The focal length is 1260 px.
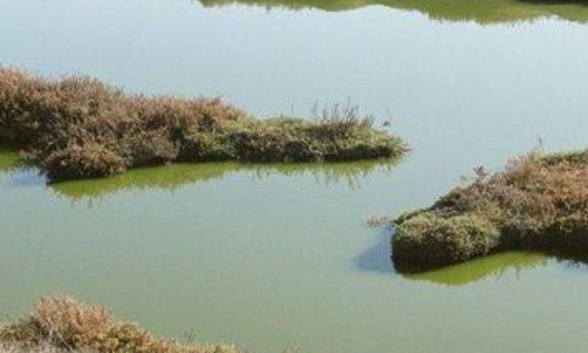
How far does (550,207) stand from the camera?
62.8 feet

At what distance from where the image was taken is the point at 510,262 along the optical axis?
60.4ft

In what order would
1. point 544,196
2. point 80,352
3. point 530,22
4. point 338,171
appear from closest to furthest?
point 80,352
point 544,196
point 338,171
point 530,22

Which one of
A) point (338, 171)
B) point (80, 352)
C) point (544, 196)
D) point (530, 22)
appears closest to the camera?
point (80, 352)

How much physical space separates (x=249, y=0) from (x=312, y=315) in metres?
23.9

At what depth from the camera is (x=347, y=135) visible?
930 inches

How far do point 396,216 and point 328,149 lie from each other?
3.30m

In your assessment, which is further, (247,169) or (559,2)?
(559,2)

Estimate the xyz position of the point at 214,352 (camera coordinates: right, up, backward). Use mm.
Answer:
(-942, -2079, -14948)

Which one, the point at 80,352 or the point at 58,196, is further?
the point at 58,196

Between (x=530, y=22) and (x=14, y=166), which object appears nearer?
(x=14, y=166)

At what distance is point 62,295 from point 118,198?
206 inches

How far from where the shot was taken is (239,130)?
24.0 metres

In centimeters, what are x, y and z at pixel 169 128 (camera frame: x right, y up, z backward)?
(-236, 91, -2389)

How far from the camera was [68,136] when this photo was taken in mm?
23876

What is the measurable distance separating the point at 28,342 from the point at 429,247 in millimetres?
6448

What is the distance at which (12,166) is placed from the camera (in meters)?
23.9

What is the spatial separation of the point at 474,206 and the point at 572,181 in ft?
5.53

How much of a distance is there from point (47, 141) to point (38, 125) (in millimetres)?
706

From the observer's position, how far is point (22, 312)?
1705 cm

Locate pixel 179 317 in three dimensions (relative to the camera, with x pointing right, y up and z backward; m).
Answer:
(-1.52, -1.88, -16.82)

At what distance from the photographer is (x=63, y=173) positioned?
2288 centimetres

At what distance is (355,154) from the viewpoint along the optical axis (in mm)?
23233
